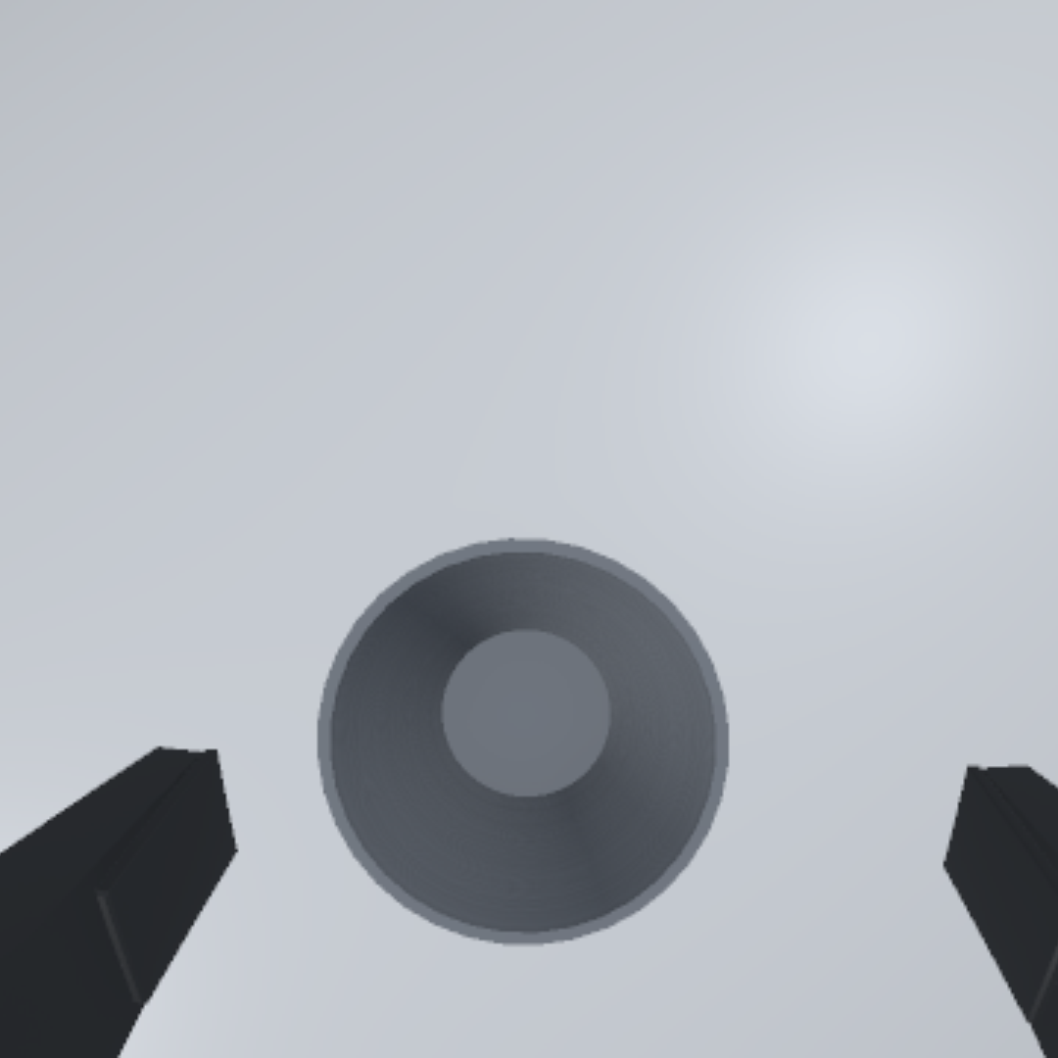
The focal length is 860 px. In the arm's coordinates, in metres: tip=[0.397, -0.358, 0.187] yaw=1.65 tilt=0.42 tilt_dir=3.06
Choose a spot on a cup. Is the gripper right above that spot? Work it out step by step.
Cup: pixel (524, 742)
Going straight down, the gripper lands at: (553, 719)
Error right in the image ≈ -0.010 m
Error up in the image ≈ -0.008 m
Image right, in the arm's axes = (cos(yaw), sin(yaw)) = (cos(1.65), sin(1.65)) = (-0.079, 0.997)
Image up, in the arm's axes = (-sin(yaw), cos(yaw)) = (-0.997, -0.079)
Move = error right · image right + error up · image up = -0.010 · (-0.079, 0.997) + (-0.008) · (-0.997, -0.079) = (0.009, -0.009) m
New position = tip + move = (0.397, -0.358) + (0.009, -0.009) = (0.406, -0.367) m
Distance to move = √(0.009² + (-0.009)²) = 0.013 m
Lined up (within 0.02 m)? 0.013 < 0.02, so yes
